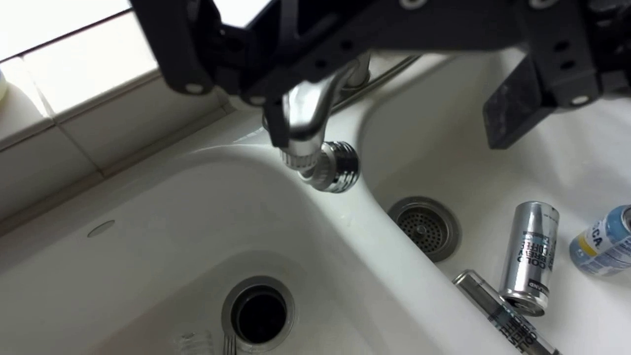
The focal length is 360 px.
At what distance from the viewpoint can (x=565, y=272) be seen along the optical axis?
377 mm

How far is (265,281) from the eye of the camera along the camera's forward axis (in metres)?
0.350

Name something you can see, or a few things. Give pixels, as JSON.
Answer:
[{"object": "spout", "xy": [308, 106]}, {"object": "basin divider", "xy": [374, 236]}]
